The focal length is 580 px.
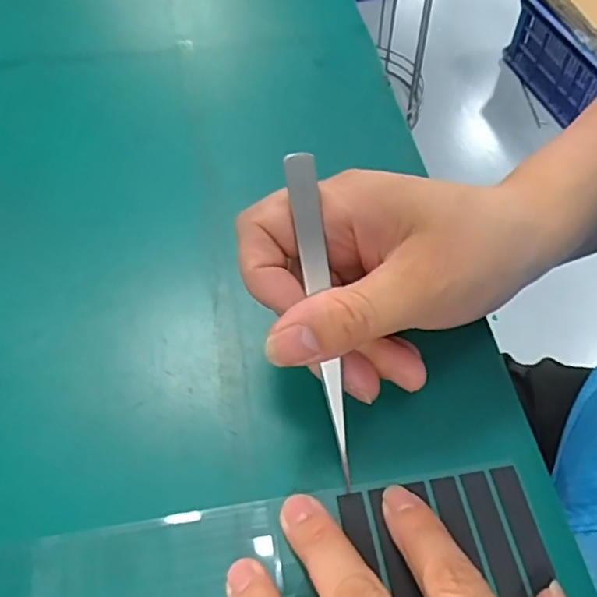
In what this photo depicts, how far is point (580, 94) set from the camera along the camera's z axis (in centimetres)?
133.5

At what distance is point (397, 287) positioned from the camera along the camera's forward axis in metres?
0.193

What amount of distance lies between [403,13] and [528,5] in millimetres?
321

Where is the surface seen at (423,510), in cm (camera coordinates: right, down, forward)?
(4.4, 7.5, 20.4)

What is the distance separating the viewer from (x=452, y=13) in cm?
159.2

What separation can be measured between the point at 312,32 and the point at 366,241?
232 millimetres

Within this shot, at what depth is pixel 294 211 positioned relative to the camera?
0.204m

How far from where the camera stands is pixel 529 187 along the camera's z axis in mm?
225

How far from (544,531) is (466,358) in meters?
0.072

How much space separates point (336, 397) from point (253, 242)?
6.4 centimetres

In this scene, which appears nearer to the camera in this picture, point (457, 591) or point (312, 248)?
point (457, 591)

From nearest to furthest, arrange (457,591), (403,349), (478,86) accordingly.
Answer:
(457,591) → (403,349) → (478,86)

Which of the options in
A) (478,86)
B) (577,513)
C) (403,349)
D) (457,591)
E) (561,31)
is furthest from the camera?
(478,86)

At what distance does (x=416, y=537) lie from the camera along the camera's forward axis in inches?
7.64

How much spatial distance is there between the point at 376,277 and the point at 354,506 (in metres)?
0.088

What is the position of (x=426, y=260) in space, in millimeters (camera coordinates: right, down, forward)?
(43, -13, 193)

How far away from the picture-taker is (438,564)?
0.591ft

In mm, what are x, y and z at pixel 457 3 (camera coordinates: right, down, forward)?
(442, -818, 1600)

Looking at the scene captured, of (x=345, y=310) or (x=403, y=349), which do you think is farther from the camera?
(x=403, y=349)

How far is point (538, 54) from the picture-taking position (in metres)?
1.429

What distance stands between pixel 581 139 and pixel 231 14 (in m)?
0.255

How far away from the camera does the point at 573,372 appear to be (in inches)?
17.93

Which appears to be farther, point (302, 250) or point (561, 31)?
point (561, 31)
